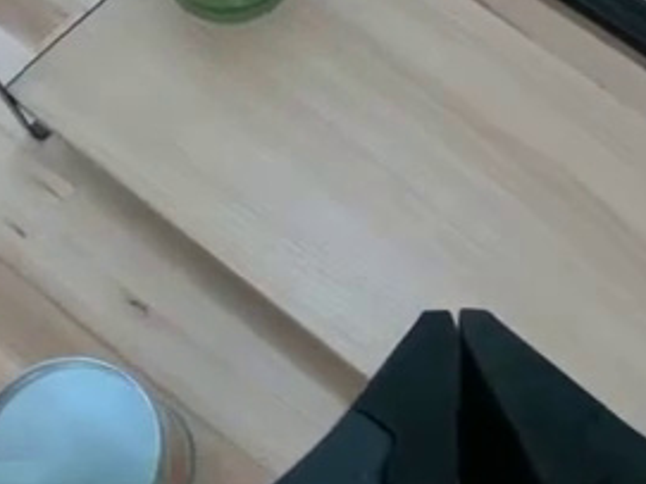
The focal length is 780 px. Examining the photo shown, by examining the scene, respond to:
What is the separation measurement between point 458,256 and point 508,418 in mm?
308

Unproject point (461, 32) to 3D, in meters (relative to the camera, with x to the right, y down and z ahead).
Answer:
(0.076, -0.115, 0.417)

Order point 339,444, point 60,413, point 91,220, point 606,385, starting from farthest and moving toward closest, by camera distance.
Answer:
point 91,220 > point 606,385 > point 60,413 > point 339,444

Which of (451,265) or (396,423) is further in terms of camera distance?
(451,265)

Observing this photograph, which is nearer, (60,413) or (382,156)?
(60,413)

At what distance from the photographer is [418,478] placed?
63 millimetres

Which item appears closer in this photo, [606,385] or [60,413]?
[60,413]

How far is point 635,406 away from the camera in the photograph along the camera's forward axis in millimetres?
355

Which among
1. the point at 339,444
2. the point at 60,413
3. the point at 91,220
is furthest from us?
the point at 91,220

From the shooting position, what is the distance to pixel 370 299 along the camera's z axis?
36.9 centimetres

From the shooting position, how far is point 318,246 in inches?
14.83

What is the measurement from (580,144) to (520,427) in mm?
357

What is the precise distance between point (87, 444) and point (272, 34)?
233 mm

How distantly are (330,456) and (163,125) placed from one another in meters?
0.346

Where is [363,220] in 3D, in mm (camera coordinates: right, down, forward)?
(21, -11, 381)

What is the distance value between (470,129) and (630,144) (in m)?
0.088

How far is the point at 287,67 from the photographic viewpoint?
41.0cm

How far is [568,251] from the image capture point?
0.379m

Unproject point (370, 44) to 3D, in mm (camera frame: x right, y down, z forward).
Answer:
(26, -107, 416)

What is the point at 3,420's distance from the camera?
28.2 centimetres

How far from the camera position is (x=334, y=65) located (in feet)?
1.347

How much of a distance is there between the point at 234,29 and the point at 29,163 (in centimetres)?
13.4

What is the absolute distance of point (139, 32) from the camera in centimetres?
41.4
